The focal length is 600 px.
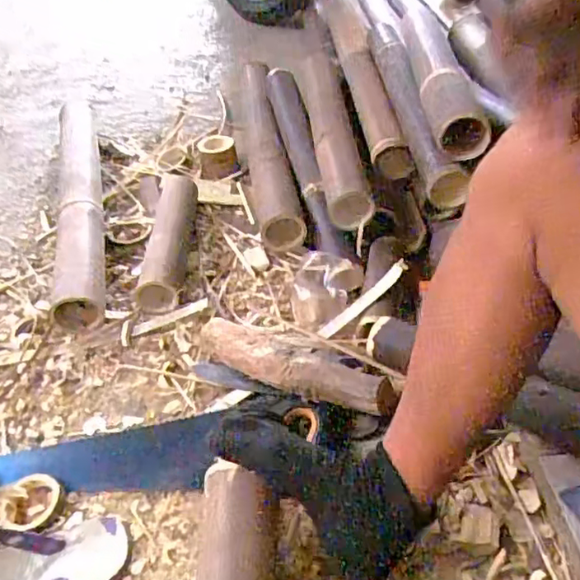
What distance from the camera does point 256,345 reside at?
0.755 metres

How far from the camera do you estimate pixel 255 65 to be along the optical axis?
4.423ft

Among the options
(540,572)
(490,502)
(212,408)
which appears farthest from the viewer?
(212,408)

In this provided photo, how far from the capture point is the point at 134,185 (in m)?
1.153

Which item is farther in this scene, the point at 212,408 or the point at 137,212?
the point at 137,212

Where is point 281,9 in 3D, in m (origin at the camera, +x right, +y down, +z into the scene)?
(-0.031, -0.994, 2.120)

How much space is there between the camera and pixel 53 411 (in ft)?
2.598

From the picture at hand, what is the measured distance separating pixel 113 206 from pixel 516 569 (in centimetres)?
87.2

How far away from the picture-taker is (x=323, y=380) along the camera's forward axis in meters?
0.685

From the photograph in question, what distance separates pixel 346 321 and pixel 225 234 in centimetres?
31.0

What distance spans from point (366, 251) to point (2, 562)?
0.608m

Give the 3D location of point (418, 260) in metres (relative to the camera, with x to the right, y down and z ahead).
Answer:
(0.185, -0.042, 0.857)

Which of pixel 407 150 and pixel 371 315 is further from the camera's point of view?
pixel 407 150

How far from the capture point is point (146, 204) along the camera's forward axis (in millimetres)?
1102

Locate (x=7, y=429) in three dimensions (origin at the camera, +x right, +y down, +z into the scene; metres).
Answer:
(-0.363, 0.180, 0.770)

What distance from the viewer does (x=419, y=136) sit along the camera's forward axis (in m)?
0.933

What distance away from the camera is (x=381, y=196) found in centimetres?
92.5

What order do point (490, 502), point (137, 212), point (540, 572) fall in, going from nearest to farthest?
point (540, 572) < point (490, 502) < point (137, 212)

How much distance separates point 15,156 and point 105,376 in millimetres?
653

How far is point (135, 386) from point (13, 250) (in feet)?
1.301

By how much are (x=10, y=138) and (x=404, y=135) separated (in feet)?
2.692

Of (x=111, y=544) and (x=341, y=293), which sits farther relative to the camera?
(x=341, y=293)

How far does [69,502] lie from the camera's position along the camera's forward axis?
0.688 m
